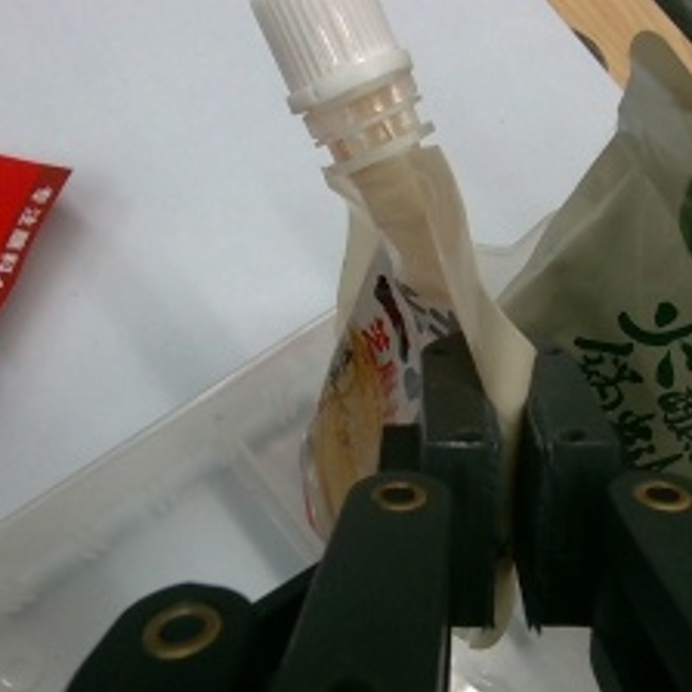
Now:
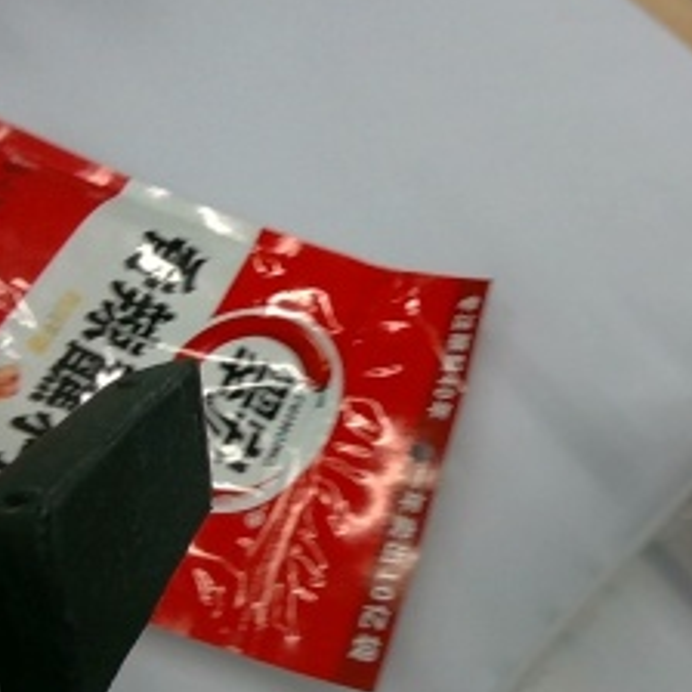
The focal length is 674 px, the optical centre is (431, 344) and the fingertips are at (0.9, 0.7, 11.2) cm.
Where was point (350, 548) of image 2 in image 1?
out of view
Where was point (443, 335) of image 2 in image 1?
[6, 230]
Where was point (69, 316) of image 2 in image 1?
out of view
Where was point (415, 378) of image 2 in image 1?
out of view
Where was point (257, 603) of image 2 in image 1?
out of view
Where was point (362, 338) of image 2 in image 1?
out of view
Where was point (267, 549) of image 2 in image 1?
out of view
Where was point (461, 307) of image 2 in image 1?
[34, 199]
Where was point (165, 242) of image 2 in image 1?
out of view
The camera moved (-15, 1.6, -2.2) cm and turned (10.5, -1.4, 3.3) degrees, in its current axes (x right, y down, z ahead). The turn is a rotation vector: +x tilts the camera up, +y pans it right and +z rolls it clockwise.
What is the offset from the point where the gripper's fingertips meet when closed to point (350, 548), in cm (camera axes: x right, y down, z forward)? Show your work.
In image 1: out of view, so can't triangulate
Estimated depth ~ 21.4 cm
Right of the camera = (x - centre x) * depth / focal length = (350 - 431) * 21.4 / 674 = -2.6 cm
Down from the camera = (y - centre y) * depth / focal length = (548 - 344) * 21.4 / 674 = 6.5 cm
Offset = (right, down, depth) - fingertips = (-2.6, 6.5, 21.4) - (0.9, 0.7, 11.2) = (-3.5, 5.8, 10.2) cm
Is that point where the fingertips would close? no
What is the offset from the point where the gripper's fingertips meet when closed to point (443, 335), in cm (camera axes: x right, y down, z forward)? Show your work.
In image 1: (6, 230)
Lens distortion: small
With the camera's turn undone = (6, 230) rotated by (-10.5, 1.4, -3.3) degrees = (31, 379)
Disparity in x = 31 - 443 = -412 px
Pixels from centre = 31 - 431 = -400 px
Depth = (focal length * move right - pixels from centre * move ahead) / disparity = (674 * (-15) - (-400) * (-2.2)) / (-412) = (-10110 - 880) / (-412) = -10990 / (-412) = 26.7 cm
Right of the camera = (x - centre x) * depth / focal length = (443 - 431) * 26.7 / 674 = 0.5 cm
Down from the camera = (y - centre y) * depth / focal length = (335 - 344) * 26.7 / 674 = -0.4 cm
Offset = (right, down, depth) - fingertips = (0.5, -0.4, 26.7) - (0.9, 0.7, 11.2) = (-0.4, -1.1, 15.5) cm
Is that point where the fingertips would close? no
